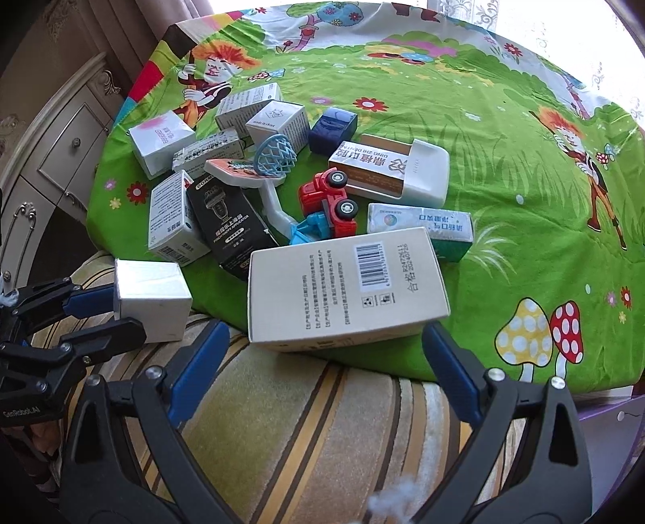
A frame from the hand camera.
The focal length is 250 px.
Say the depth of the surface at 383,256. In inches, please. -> 4.7 inches
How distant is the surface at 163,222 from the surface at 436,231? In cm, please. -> 19.3 centimetres
